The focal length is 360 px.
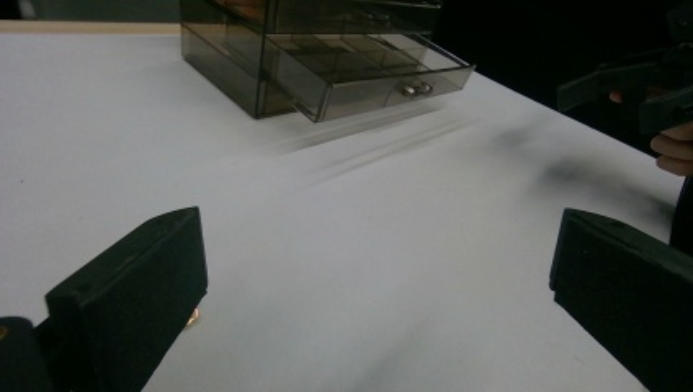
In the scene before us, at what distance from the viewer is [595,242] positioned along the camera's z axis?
7.6 centimetres

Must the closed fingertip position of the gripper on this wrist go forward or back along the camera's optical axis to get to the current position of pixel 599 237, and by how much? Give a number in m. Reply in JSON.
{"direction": "back", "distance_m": 0.038}

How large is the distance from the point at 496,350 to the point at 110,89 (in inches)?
13.10

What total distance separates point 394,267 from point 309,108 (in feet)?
0.411

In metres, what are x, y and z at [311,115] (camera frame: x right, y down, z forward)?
(-0.025, -0.058, 0.254)

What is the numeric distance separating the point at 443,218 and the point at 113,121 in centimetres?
25.0

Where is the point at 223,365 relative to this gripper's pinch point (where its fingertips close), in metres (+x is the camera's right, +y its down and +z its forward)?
(-0.062, 0.064, 0.036)

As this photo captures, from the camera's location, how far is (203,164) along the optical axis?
243 millimetres

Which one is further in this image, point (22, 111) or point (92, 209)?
point (22, 111)

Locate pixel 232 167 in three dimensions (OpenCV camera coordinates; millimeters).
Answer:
(-80, -20, 249)

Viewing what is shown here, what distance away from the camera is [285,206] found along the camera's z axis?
0.232 m

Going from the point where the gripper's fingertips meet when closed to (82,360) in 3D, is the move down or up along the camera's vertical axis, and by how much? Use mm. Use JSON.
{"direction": "down", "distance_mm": 18}

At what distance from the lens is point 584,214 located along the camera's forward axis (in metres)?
0.082

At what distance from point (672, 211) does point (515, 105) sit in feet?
0.744

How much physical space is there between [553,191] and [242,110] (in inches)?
11.84

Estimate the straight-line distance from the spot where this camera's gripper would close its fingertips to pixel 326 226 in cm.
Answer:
11.7

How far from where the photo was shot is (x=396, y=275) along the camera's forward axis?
212 millimetres

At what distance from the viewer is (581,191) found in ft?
1.166

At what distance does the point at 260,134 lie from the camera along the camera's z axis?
0.945 ft

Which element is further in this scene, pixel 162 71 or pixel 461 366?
pixel 162 71

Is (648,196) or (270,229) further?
(648,196)

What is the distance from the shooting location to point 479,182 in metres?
0.321

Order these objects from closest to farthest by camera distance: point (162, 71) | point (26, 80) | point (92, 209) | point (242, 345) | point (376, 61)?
point (242, 345)
point (92, 209)
point (26, 80)
point (162, 71)
point (376, 61)

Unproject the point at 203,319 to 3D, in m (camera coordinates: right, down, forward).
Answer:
(-0.066, 0.057, 0.162)

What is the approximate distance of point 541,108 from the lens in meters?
0.534

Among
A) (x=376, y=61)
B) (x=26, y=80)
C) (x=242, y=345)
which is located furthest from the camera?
(x=376, y=61)

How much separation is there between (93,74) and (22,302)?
220 mm
